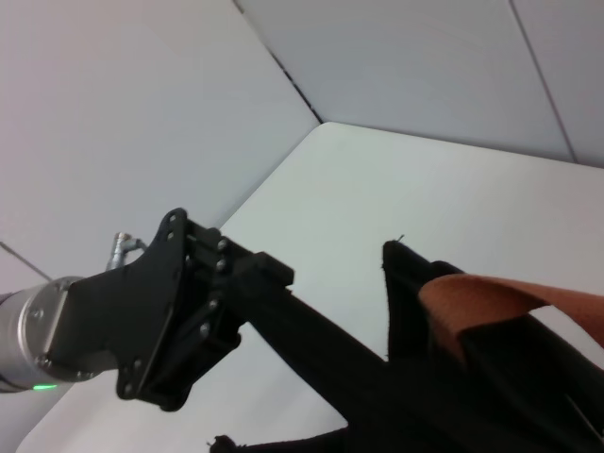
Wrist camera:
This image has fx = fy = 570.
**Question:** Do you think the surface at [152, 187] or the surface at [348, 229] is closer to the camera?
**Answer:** The nearer to the camera, of the surface at [152, 187] and the surface at [348, 229], is the surface at [348, 229].

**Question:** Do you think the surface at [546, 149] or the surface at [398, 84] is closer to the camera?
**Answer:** The nearer to the camera, of the surface at [546, 149] and the surface at [398, 84], is the surface at [546, 149].

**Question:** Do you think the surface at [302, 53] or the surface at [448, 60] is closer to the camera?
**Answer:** The nearer to the camera, of the surface at [302, 53] and the surface at [448, 60], is the surface at [448, 60].

